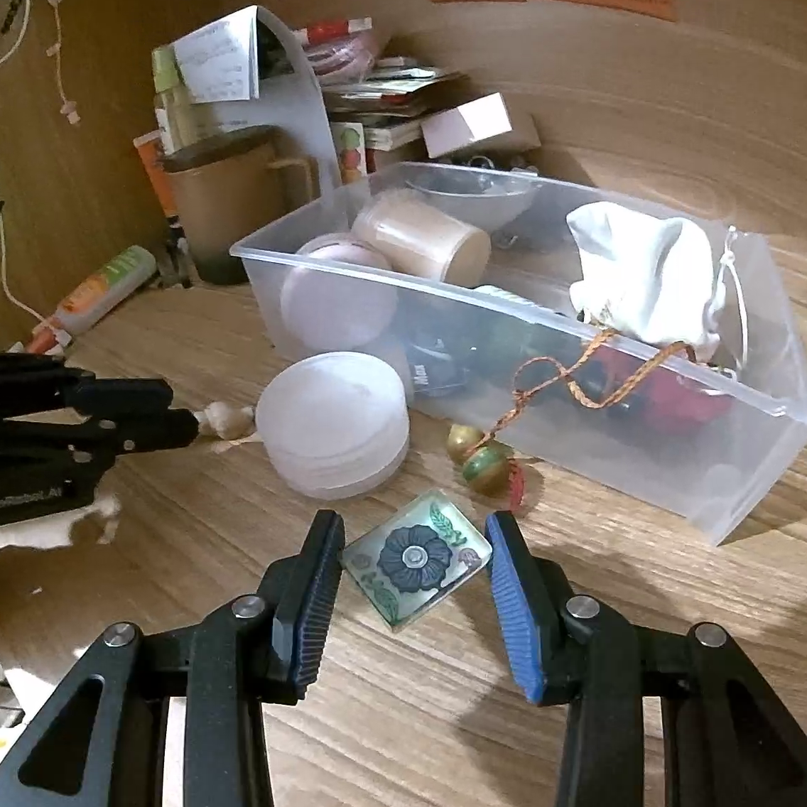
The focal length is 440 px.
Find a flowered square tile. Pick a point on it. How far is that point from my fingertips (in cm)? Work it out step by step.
Where the fingertips would meet: at (415, 538), depth ≈ 12.9 cm
Flowered square tile: at (415, 558), depth ≈ 11.2 cm
Ahead = object depth - fingertip depth = 11.2 - 12.9 = -1.7 cm
Right of the fingertips ≈ 0.0 cm
Down from the fingertips ≈ 0.0 cm
Distance = √(ahead² + right² + down²) = √((-1.7)² + 0.0² + 0.0²) = 1.7 cm
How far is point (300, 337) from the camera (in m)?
0.222
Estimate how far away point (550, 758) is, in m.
0.104
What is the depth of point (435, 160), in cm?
30.2
